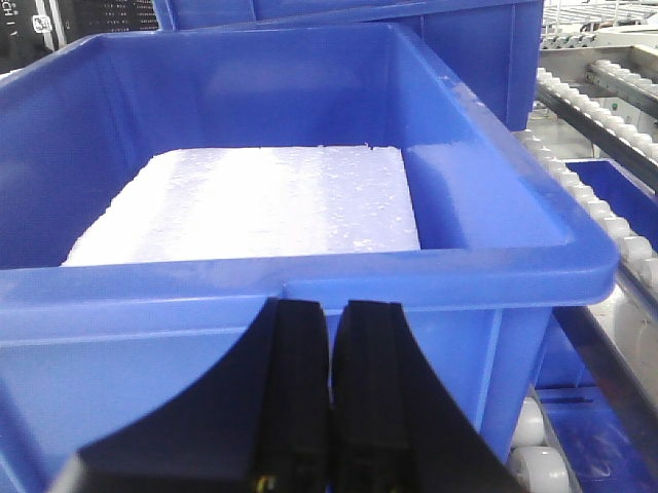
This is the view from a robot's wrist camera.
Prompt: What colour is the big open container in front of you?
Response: Blue

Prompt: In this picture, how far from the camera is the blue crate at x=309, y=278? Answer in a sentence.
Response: The blue crate at x=309, y=278 lies at roughly 6.0 inches from the camera.

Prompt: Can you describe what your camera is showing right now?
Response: My two dark gripper fingers are in front of an open blue bin with a flat white object inside, and rows of pale rollers run along the right side.

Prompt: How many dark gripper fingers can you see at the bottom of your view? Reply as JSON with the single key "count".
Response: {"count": 2}

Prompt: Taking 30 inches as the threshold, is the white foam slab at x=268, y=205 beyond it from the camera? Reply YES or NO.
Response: NO

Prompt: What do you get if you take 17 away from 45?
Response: 28

